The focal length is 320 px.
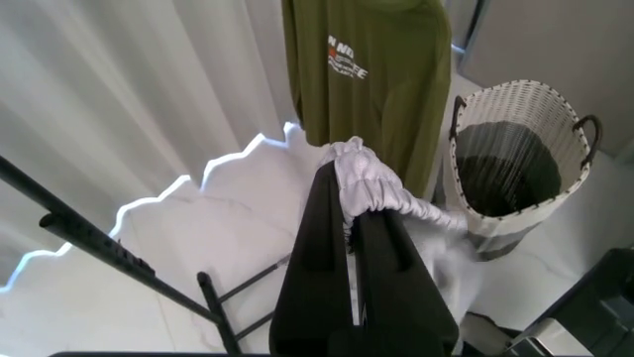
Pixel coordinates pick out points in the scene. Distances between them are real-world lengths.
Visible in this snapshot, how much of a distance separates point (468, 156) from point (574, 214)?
17.39 inches

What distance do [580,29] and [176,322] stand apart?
5.890 ft

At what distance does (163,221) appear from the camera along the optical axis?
132.7 centimetres

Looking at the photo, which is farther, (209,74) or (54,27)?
(209,74)

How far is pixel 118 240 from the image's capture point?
1289mm

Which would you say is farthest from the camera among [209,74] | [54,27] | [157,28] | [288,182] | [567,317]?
[288,182]

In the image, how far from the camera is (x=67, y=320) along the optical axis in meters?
1.11

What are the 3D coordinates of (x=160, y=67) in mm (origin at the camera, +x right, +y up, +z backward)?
(-509, 371, -1066)

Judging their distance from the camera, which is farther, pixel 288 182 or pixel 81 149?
pixel 288 182

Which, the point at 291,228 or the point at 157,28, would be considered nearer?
the point at 157,28

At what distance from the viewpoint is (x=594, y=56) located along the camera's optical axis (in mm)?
1192

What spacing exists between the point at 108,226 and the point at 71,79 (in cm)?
61.2

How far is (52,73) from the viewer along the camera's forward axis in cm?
90.2

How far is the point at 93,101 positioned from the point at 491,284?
1409 mm

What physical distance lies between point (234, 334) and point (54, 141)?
849 mm

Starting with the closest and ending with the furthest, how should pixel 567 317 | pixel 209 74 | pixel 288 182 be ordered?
pixel 567 317
pixel 209 74
pixel 288 182

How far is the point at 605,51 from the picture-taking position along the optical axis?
115.8cm

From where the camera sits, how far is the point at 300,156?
145.9cm

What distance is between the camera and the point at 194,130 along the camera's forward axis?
1308 millimetres

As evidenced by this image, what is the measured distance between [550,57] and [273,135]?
1207mm

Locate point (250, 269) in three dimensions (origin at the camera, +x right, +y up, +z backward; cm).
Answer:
(-23.3, -32.5, -117.0)

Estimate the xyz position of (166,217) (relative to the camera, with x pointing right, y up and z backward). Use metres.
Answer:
(-0.611, -0.158, -1.335)

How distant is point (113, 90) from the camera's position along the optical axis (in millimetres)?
1023
